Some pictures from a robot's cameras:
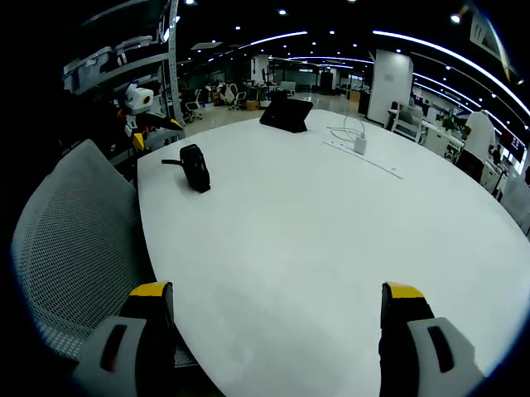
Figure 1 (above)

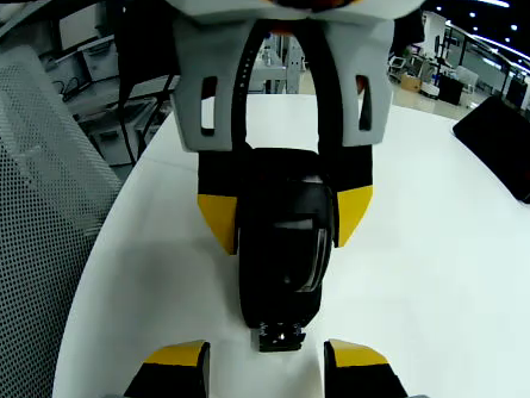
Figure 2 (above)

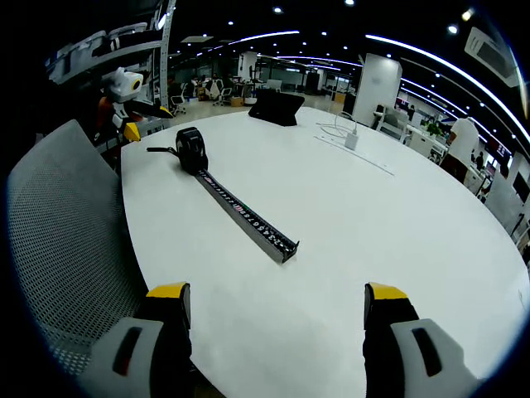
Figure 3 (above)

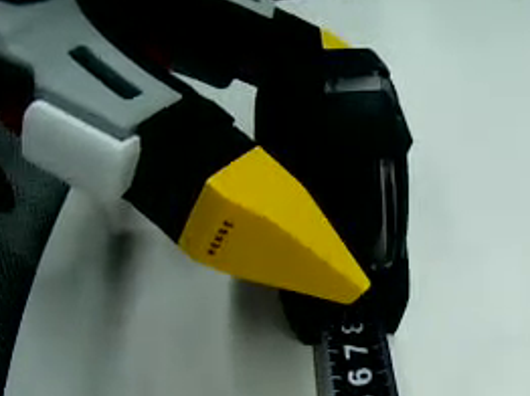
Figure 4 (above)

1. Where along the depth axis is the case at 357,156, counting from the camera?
The camera is separated from the case at 357,156 by 4.5 in.
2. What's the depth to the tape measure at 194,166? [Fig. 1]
The estimated depth of the tape measure at 194,166 from the camera is 13.2 in.
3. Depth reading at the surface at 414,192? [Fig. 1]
The surface at 414,192 appears at a camera distance of 13.9 in.
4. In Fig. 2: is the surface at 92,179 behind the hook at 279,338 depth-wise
Yes.
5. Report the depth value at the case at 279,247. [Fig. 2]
The case at 279,247 lies at roughly 4.2 in from the camera.
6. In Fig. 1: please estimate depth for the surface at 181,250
Measured from the camera, the surface at 181,250 is 9.4 in away.
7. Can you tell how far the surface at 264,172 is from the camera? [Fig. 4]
The scene depth at the surface at 264,172 is 4.3 in.
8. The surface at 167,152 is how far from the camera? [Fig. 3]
By my estimate, the surface at 167,152 is 15.8 in from the camera.
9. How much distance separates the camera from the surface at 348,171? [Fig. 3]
Looking through the camera, the surface at 348,171 is about 15.6 in away.
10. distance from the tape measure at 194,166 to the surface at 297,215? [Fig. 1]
The direct distance between the tape measure at 194,166 and the surface at 297,215 works out to 9.0 in.
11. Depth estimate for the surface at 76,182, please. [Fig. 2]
The surface at 76,182 is at a depth of 7.9 in.
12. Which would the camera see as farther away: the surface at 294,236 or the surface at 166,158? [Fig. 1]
Between the surface at 166,158 and the surface at 294,236, the one that lies farther from the camera is the surface at 166,158.
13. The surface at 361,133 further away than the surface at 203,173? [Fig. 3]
Yes.
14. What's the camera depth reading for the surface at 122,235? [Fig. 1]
The photo places the surface at 122,235 at a depth of 9.0 in.
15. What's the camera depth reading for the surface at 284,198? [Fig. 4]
From where the picture was taken, the surface at 284,198 is about 4.2 in away.
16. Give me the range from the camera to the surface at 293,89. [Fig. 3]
The camera sees the surface at 293,89 at a depth of 214.2 in.
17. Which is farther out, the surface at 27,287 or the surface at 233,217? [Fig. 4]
Out of the surface at 27,287 and the surface at 233,217, the one further from the camera is the surface at 27,287.
